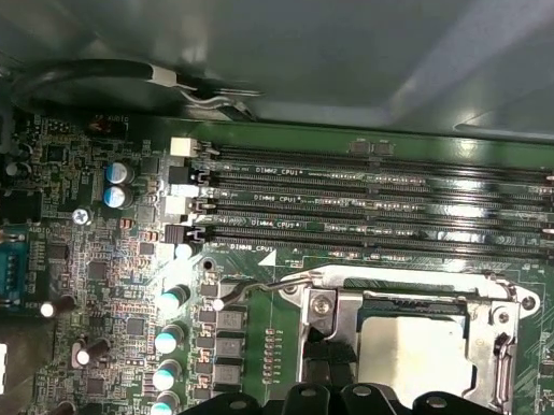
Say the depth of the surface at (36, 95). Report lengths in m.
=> 0.124 m
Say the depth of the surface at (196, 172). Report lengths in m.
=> 0.156 m
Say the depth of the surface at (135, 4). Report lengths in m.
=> 0.083 m
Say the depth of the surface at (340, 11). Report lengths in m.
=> 0.077 m
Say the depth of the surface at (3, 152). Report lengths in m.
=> 0.134 m
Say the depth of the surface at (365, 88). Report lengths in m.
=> 0.124 m
